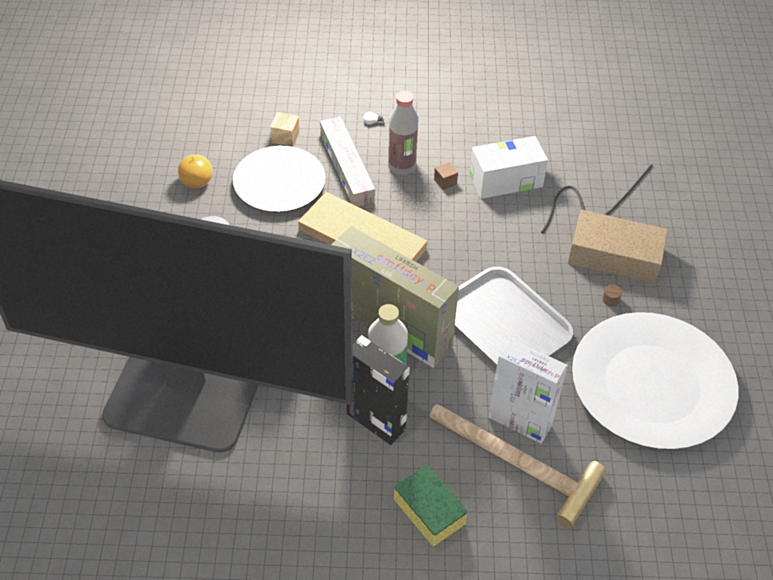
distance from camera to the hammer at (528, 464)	1.64 m
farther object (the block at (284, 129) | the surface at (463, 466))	the block at (284, 129)
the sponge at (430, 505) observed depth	1.58 m
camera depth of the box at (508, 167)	1.98 m
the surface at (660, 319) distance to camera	1.83 m
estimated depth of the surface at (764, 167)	2.10 m
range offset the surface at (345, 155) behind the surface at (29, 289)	0.44 m
